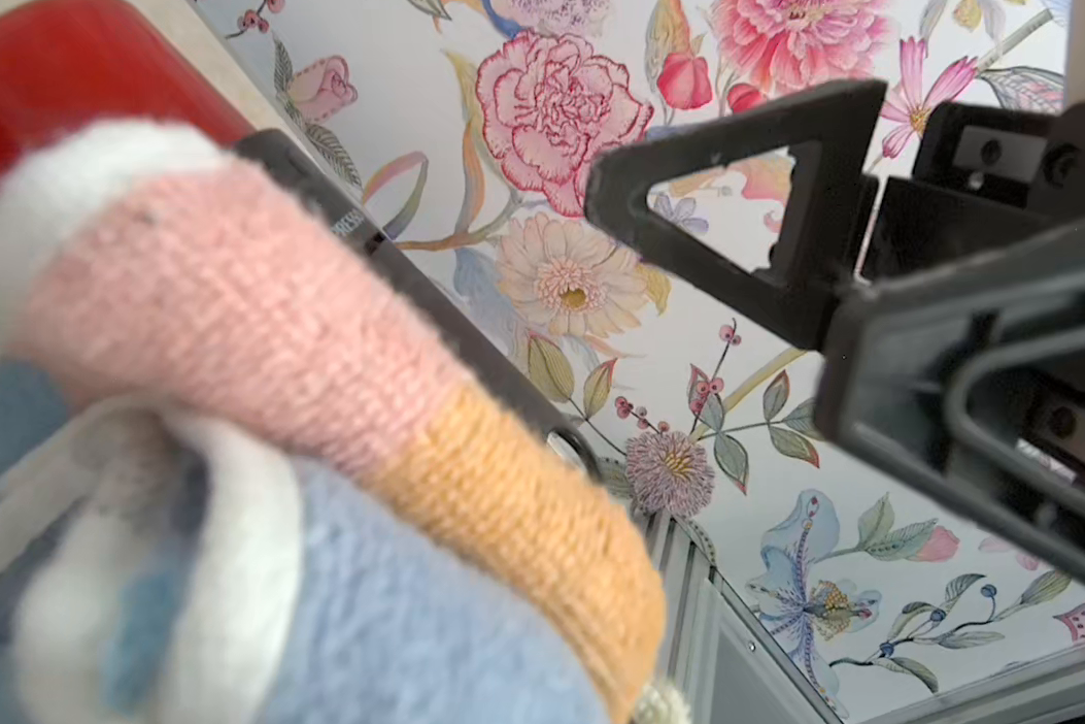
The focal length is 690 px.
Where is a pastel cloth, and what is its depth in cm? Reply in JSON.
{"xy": [144, 268], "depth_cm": 5.2}
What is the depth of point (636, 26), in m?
0.532
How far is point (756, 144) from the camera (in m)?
0.162
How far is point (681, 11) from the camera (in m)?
0.519
